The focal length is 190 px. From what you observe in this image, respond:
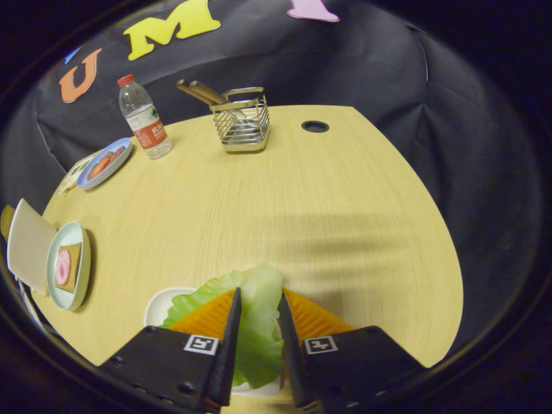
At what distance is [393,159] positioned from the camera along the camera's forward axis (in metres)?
0.280

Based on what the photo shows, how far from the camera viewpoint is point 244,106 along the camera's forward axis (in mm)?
225

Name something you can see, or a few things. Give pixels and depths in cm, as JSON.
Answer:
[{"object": "lettuce leaf", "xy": [258, 322], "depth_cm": 11.2}]

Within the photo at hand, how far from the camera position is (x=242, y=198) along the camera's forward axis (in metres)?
0.234

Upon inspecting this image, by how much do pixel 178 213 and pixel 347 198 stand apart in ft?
0.726

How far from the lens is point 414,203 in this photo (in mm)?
213

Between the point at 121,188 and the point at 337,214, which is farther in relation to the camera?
the point at 121,188

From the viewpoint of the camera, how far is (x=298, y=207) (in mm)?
219

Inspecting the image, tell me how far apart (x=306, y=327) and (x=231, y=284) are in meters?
0.086

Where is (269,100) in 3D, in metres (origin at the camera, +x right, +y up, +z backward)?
(-0.016, 0.420, -0.534)

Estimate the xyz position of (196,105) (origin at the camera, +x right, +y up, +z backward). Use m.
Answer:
(-0.270, 0.413, -0.510)

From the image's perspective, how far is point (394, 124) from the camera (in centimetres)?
55.2

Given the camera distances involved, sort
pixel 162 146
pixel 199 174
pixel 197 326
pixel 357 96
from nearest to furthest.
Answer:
1. pixel 197 326
2. pixel 199 174
3. pixel 162 146
4. pixel 357 96

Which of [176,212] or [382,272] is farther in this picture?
[176,212]

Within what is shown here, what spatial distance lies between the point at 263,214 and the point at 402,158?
29.3cm

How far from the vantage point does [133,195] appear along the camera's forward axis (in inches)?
10.09

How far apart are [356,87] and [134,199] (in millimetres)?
746

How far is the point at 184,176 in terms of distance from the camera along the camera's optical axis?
0.274m
